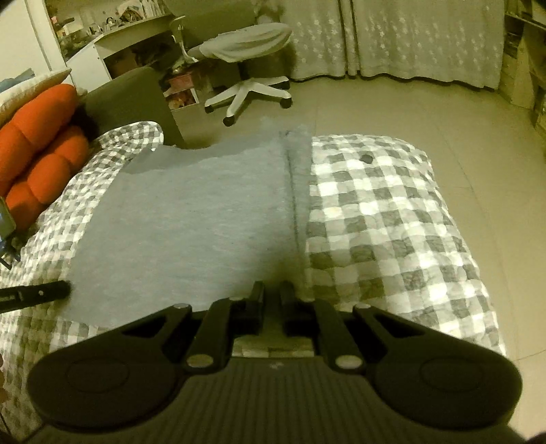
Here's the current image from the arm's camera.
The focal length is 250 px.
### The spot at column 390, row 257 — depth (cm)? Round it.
19 centimeters

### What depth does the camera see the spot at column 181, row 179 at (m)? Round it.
0.28 meters

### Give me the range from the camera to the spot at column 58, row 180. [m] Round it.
0.41 meters

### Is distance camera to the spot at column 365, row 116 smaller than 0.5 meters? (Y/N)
N

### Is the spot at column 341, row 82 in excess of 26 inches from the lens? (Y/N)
Y

